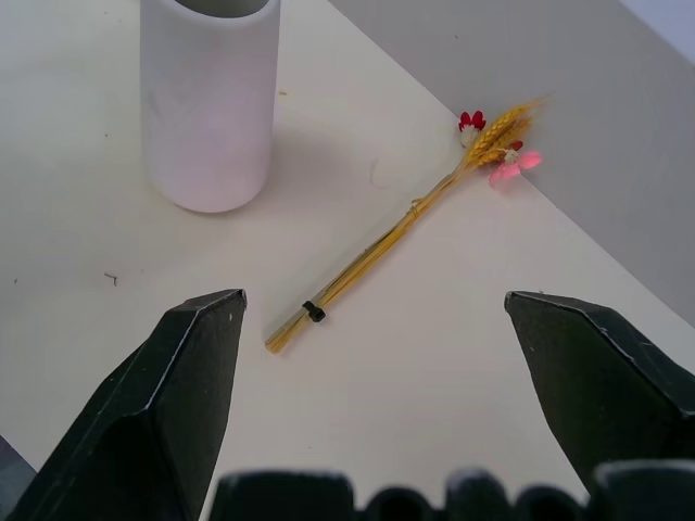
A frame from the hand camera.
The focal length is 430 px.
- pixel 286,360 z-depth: 265 mm
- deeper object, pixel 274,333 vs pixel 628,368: Pixel 274,333
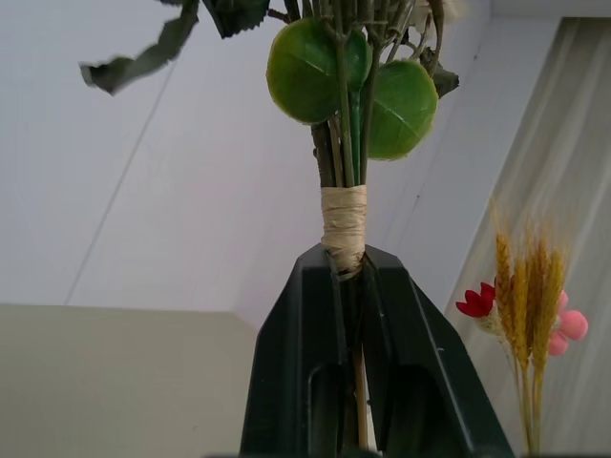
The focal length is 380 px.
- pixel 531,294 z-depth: 239 mm
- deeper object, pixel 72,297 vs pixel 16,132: Pixel 72,297
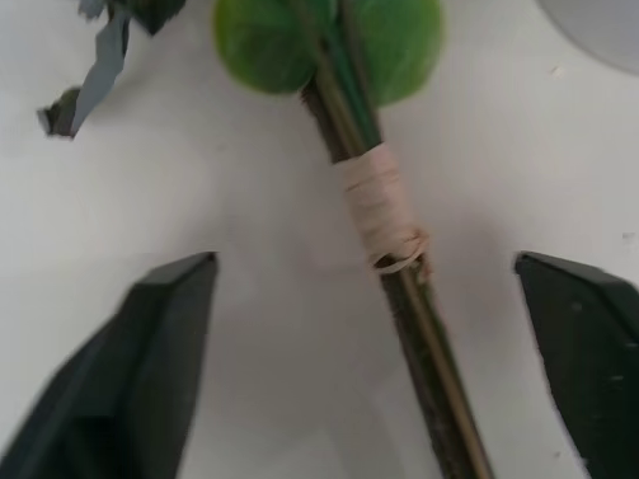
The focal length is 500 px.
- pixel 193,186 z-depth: 132 mm
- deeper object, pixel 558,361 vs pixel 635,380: Pixel 558,361
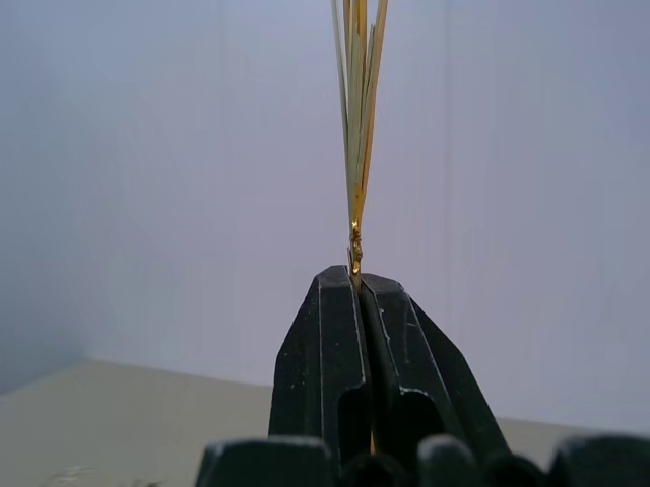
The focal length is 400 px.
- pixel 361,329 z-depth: 69 mm
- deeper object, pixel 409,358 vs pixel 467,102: Pixel 467,102
